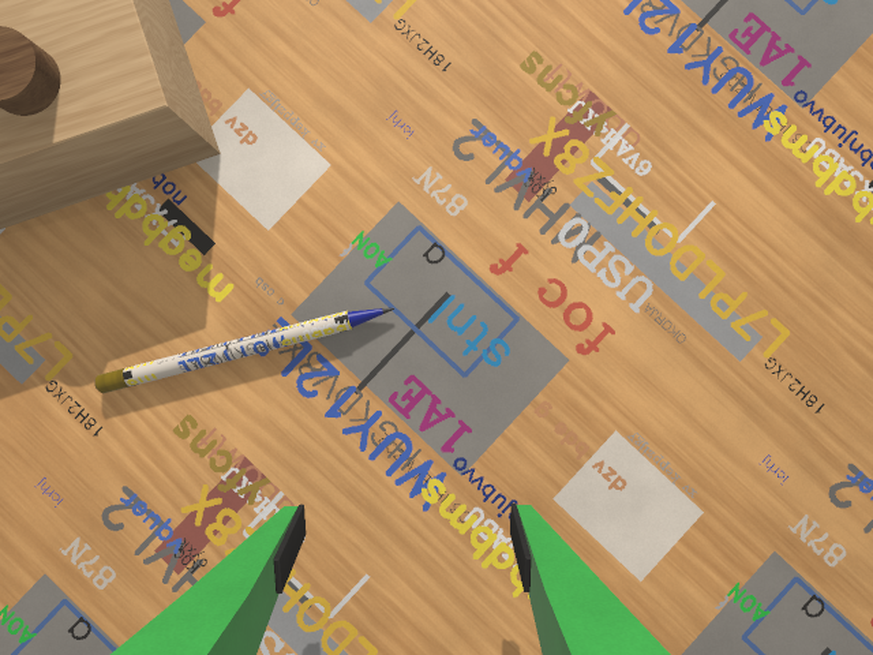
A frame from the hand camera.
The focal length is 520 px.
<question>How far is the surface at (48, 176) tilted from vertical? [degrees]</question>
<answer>0°</answer>
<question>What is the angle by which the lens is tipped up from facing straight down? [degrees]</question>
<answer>2°</answer>
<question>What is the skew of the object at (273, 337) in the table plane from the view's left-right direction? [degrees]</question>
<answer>15°</answer>
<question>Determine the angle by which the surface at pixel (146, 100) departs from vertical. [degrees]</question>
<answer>90°</answer>
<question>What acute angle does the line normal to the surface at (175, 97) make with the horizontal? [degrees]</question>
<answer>0°</answer>
